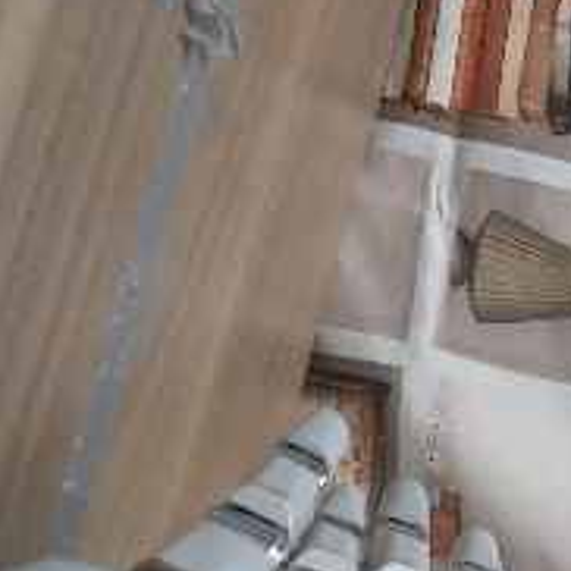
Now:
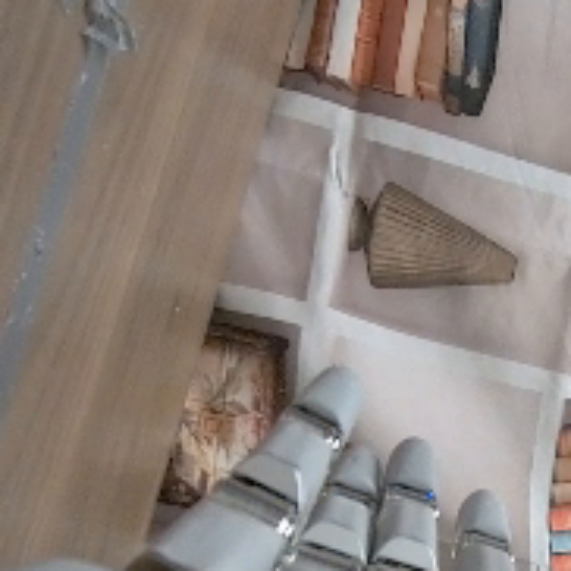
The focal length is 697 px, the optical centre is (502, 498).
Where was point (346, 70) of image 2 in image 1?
[446, 96]
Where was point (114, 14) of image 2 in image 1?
[218, 12]
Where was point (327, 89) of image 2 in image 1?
[426, 117]
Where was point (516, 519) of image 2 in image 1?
out of view
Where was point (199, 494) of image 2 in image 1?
hidden
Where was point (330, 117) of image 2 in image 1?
[430, 146]
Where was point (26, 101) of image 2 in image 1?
[120, 112]
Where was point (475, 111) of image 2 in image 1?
out of view
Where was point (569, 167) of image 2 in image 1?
out of view
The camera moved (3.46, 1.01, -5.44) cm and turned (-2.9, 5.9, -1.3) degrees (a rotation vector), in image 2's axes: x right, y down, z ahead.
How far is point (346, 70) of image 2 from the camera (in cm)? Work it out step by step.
Match in image 1: (446, 96)
Lens distortion: small, but non-square pixels can throw off triangulation
Depth ≈ 54.2 cm
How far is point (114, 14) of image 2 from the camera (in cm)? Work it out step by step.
Match in image 1: (218, 12)
Lens distortion: small, but non-square pixels can throw off triangulation
Depth ≈ 27.1 cm
